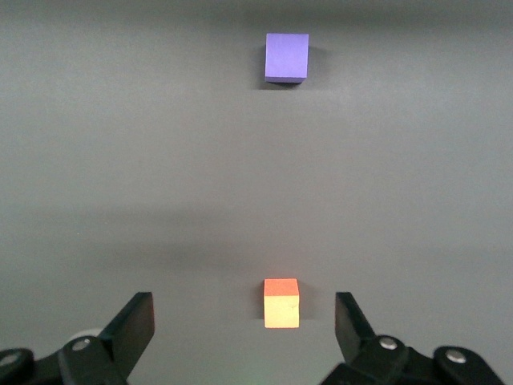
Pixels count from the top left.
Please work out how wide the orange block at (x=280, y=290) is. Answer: 58 mm
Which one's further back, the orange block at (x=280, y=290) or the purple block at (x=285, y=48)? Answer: the orange block
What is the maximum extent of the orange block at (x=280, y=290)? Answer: 85 mm
